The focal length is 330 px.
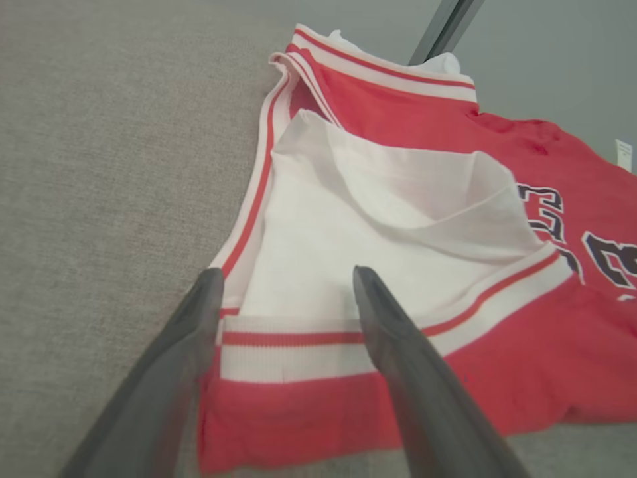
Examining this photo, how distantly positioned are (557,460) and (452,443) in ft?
0.358

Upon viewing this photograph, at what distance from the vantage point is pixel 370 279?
0.325 ft

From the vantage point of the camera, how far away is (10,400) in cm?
8.2

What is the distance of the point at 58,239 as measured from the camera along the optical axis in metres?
0.108

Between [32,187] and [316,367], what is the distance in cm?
12.5

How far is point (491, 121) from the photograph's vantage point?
0.912 feet

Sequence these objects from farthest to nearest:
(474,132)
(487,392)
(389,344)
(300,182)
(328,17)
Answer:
(328,17) → (474,132) → (300,182) → (487,392) → (389,344)

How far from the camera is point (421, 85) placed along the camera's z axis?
24.8 centimetres

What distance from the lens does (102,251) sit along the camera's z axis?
11.1 cm

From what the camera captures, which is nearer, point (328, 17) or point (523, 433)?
point (523, 433)

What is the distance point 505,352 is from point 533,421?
26mm

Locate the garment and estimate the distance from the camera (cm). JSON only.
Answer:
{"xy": [401, 218], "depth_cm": 14.9}

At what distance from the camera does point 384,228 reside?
0.468 feet

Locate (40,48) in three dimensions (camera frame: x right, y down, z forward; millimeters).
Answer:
(-155, -107, 164)

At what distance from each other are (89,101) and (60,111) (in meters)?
0.015

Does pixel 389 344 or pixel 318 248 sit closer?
pixel 389 344

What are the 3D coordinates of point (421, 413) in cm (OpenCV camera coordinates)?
(2.0, 3.4, 6.6)

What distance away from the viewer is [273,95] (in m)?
0.187
